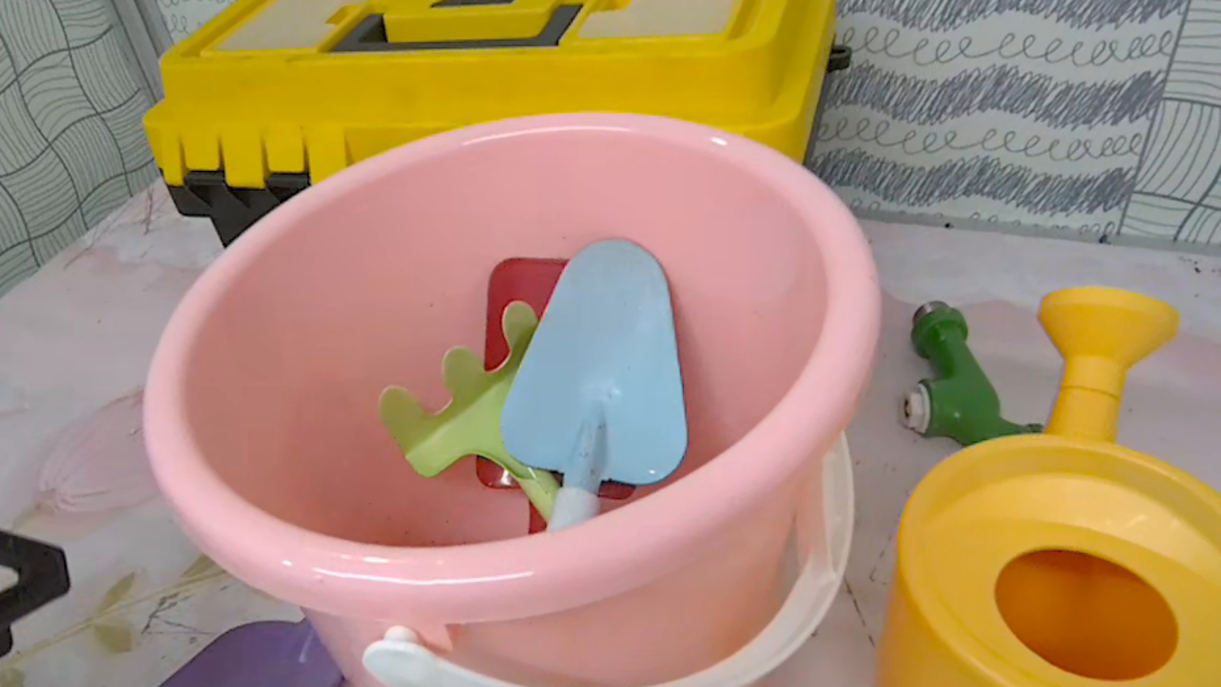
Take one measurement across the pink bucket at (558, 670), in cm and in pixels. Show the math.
Physical size ≈ 22.6 cm
Edge pixels: (333, 176), (786, 656)
Apparent size = sqrt((786 - 333)^2 + (656 - 176)^2) = 660 px
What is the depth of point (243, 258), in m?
0.308
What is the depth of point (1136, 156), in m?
0.528
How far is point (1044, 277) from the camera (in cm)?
51.6
